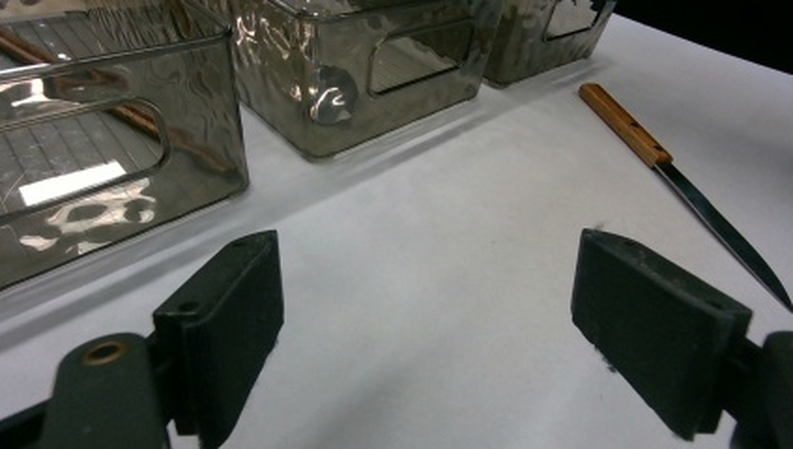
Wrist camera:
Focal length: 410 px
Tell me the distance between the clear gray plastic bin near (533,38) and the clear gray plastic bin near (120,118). 279 millimeters
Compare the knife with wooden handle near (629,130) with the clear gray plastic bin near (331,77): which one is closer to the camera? the clear gray plastic bin
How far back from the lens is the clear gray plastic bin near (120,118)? 225 millimeters
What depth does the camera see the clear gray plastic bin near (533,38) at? 301 millimeters
